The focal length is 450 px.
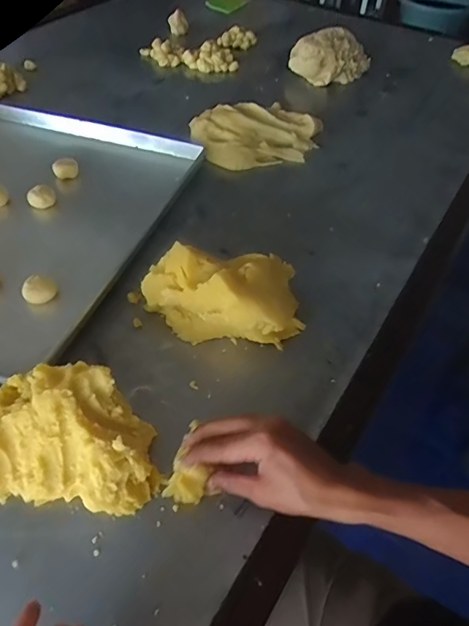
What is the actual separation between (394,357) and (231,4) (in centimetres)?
109.8

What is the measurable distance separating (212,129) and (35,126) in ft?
1.102

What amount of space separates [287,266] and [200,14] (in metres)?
1.104

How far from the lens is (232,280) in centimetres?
50.0

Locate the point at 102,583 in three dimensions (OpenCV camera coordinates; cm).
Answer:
(-11.3, 23.2, 38.2)

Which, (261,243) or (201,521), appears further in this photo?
(261,243)

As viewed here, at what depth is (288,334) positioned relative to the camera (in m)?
0.545

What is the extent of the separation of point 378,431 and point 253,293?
0.969m

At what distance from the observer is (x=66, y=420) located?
0.414m

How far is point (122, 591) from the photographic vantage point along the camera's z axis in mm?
379

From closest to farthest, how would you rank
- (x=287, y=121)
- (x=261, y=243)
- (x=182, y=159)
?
(x=261, y=243)
(x=182, y=159)
(x=287, y=121)

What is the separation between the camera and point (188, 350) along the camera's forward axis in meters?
0.543

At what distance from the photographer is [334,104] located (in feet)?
3.286

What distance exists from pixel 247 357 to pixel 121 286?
0.195 metres

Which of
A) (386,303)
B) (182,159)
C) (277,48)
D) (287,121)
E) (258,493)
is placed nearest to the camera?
(258,493)

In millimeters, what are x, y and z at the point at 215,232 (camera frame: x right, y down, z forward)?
(-28, -122, 682)

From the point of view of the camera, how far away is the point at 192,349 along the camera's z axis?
0.544m

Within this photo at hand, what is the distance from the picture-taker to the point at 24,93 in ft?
3.059

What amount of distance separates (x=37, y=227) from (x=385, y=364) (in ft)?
3.235

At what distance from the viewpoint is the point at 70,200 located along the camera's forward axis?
69.0cm

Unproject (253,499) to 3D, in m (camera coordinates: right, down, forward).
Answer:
(0.017, 0.165, 0.395)

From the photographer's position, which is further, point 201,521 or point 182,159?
point 182,159
